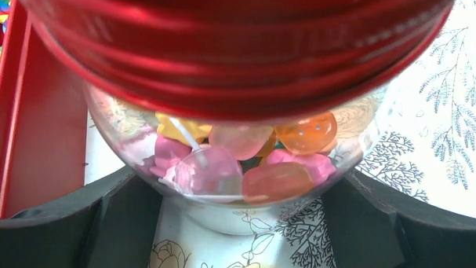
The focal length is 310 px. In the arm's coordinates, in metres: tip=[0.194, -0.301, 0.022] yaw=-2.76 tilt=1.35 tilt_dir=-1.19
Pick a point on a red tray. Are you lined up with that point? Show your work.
Red tray: at (42, 103)
Where the gripper would land if it went straight down: (241, 160)
Error right in the image ≈ -0.081 m
Error up in the image ≈ 0.010 m
Image right, in the arm's axes = (cos(yaw), sin(yaw)) = (cos(-2.76), sin(-2.76)) = (-0.928, -0.372)
Image up, in the arm's axes = (-sin(yaw), cos(yaw)) = (0.372, -0.928)
Move = error right × image right + error up × image up = -0.081 × (-0.928, -0.372) + 0.010 × (0.372, -0.928) = (0.079, 0.021) m
Goal = tip + move = (0.194, -0.301) + (0.079, 0.021) = (0.273, -0.280) m
Distance to move = √(0.079² + 0.021²) = 0.082 m
Lined up (within 0.02 m)? 0.082 ≥ 0.02, so no
